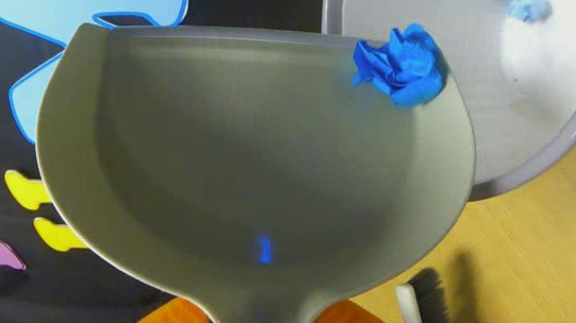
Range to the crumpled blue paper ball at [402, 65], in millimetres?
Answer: 150 mm
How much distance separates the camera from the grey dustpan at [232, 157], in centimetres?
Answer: 14.7 cm
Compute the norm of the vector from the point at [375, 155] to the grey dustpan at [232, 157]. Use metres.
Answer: 0.063 m
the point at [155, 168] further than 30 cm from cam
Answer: No
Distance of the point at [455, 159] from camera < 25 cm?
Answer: Yes
